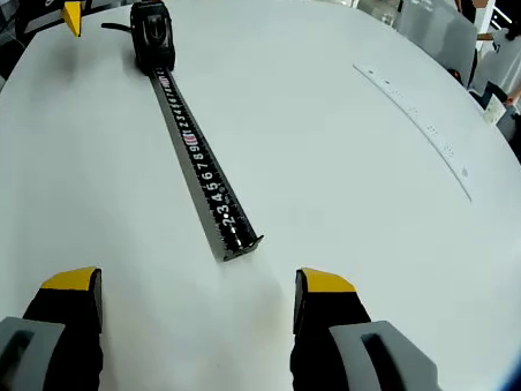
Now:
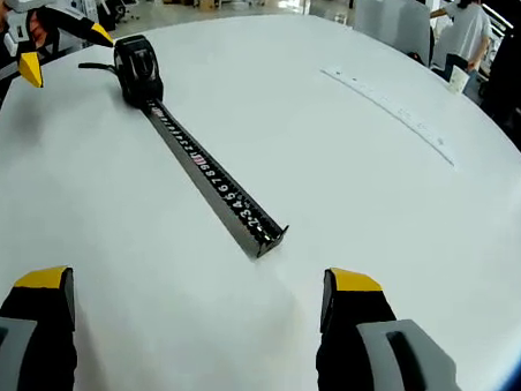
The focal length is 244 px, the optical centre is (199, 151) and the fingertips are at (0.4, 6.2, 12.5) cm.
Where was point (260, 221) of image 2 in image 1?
[236, 221]
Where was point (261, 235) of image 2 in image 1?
[232, 238]
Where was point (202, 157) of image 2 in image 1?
[195, 137]
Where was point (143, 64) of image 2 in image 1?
[155, 30]
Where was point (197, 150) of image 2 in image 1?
[192, 128]
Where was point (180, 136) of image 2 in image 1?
[179, 111]
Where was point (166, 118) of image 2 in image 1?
[171, 89]
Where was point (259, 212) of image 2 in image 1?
[238, 212]
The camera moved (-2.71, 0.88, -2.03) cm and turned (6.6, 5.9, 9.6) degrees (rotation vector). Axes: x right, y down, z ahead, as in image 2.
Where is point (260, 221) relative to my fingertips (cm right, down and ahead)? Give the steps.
In image 1: (236, 221)
Lens distortion: small
Without the rotation = (236, 221) rotated by (-6.6, -5.9, -9.6) degrees = (225, 246)
Shift in x = 225 - 260 = -35 px
Pixels from centre = 225 - 199 = 26 px
Depth = (focal length × move right - pixels from centre × move ahead) / shift = (244 × (-2.71) - 26 × (-2.03)) / (-35) = (-661.24 - (-52.78)) / (-35) = -608.46 / (-35) = 17.4 cm
Right of the camera ≈ 4.6 cm
Down from the camera ≈ 5.2 cm
From the fingertips = (right, down, depth) - fingertips = (4.6, 5.2, 17.4) - (0.4, 6.2, 12.5) = (4.2, -1.0, 4.9) cm
Between the fingers? no
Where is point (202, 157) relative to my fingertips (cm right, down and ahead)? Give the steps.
In image 1: (195, 137)
Lens distortion: small
Without the rotation = (195, 137) rotated by (-6.6, -5.9, -9.6) degrees = (170, 168)
Shift in x = 170 - 202 = -32 px
Pixels from centre = 170 - 199 = -29 px
Depth = (focal length × move right - pixels from centre × move ahead) / shift = (244 × (-2.71) - (-29) × (-2.03)) / (-32) = (-661.24 - 58.87) / (-32) = -720.11 / (-32) = 22.5 cm
Right of the camera = (x - centre x) × depth / focal length = (202 - 199) × 22.5 / 244 = 0.3 cm
Down from the camera = (y - centre y) × depth / focal length = (157 - 151) × 22.5 / 244 = 0.6 cm
From the fingertips = (right, down, depth) - fingertips = (0.3, 0.6, 22.5) - (0.4, 6.2, 12.5) = (-0.1, -5.6, 10.0) cm
Between the fingers? no
